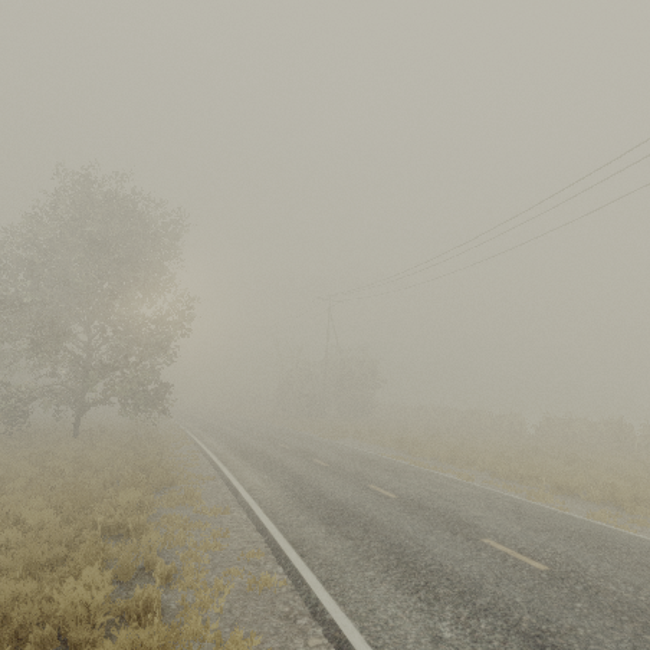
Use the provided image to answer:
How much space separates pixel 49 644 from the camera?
218 inches

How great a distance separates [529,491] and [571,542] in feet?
18.1

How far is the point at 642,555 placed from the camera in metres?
8.88

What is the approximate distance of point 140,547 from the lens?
28.8 ft

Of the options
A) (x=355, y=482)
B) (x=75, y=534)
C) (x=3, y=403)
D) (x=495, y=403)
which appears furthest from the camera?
(x=495, y=403)

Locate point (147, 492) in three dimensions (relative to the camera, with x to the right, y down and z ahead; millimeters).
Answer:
(-4713, 4389, 12051)

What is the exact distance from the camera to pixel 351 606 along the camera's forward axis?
6.55 meters

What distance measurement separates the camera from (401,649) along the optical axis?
18.2 feet

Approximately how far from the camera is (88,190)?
2036 centimetres

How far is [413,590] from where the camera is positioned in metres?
7.00

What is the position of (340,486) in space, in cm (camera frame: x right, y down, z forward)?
(35, 463, 1365)

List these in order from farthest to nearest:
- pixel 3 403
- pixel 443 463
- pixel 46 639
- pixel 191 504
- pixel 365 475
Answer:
pixel 3 403, pixel 443 463, pixel 365 475, pixel 191 504, pixel 46 639

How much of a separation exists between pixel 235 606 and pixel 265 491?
6466 millimetres

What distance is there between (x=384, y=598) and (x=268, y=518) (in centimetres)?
445

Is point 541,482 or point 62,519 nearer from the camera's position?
point 62,519

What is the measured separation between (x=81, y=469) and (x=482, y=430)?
2531 cm

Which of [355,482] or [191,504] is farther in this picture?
[355,482]

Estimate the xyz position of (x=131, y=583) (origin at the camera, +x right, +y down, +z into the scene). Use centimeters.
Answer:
(-310, 408, 736)

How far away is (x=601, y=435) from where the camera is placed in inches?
1151

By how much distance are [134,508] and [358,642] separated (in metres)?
6.83

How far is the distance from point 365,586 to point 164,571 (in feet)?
10.1

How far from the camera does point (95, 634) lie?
5426 mm

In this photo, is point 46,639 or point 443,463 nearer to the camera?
point 46,639
